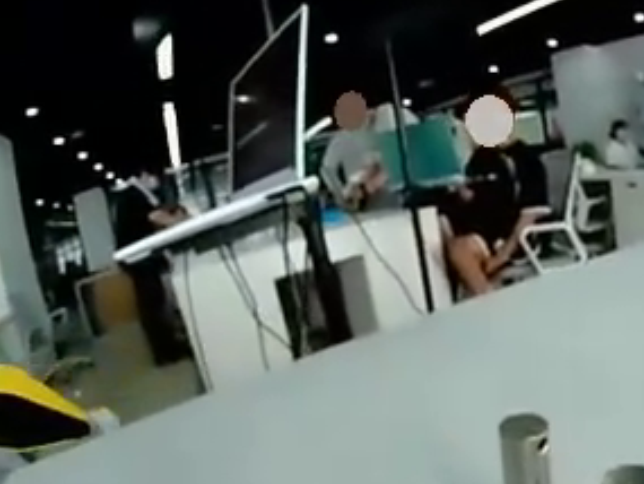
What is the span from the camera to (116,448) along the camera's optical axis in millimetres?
379

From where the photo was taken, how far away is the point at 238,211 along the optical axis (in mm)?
570

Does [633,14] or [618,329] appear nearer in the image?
[618,329]

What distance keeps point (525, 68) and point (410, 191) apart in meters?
4.504

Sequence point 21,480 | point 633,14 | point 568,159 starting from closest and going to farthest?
point 21,480
point 568,159
point 633,14

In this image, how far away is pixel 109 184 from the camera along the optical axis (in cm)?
465.6

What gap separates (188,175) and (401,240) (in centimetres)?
325.3

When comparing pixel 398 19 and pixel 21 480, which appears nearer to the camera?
pixel 21 480

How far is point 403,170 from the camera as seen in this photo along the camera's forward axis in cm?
176.6

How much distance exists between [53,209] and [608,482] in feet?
17.134

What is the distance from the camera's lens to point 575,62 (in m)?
5.087

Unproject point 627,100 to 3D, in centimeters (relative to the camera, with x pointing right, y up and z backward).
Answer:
(336.7, 186.0, -464.3)

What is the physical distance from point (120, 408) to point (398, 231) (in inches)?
78.58

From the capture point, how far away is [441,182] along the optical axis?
1764 mm

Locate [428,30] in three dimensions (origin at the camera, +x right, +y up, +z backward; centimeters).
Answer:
(38.2, 88.3, -180.7)

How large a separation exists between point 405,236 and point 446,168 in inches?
17.02

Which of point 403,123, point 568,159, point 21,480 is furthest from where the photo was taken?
point 568,159

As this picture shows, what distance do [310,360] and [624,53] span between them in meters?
5.881

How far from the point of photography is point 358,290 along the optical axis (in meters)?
2.174

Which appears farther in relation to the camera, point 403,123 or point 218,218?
point 403,123

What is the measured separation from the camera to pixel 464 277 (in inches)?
85.59

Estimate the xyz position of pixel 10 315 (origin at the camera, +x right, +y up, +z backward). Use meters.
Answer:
(-2.728, -0.430, -3.496)

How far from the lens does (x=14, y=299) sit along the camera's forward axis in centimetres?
365.9
